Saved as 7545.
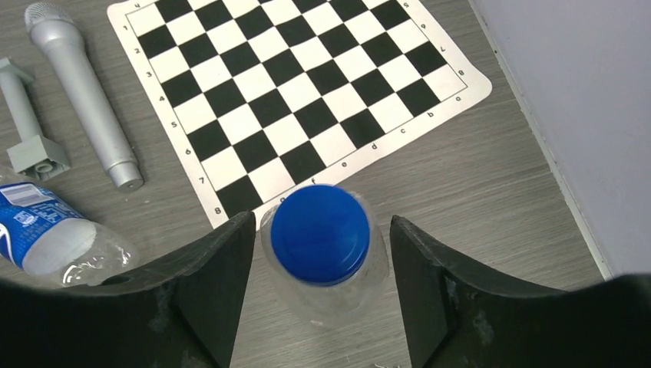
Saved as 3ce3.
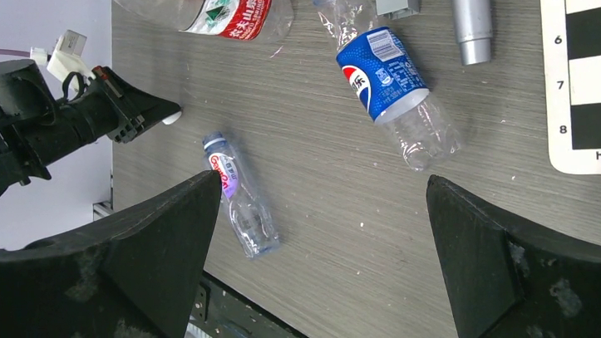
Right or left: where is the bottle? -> Right
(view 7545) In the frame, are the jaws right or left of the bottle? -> Right
